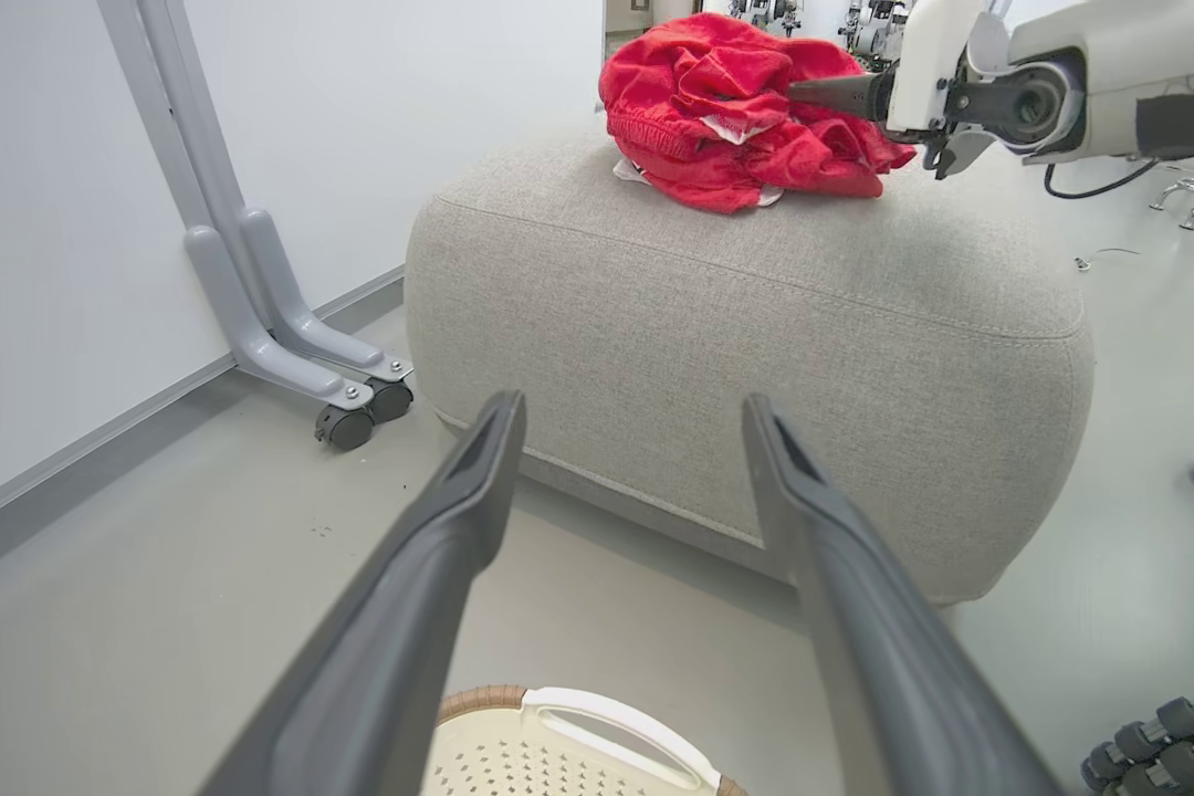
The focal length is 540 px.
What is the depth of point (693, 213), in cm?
39.3
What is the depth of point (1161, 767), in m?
0.32
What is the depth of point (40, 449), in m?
0.51
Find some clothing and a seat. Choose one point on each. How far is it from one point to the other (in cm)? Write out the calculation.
Clothing: pixel (740, 111), depth: about 36.0 cm
Seat: pixel (751, 333), depth: about 35.9 cm
Gap across the image: about 14.9 cm
Depth gap = 36.0 - 35.9 = 0.1 cm
Distance = sqrt(gap across the image^2 + depth gap^2) = sqrt(14.9^2 + 0.1^2) = 14.9 cm
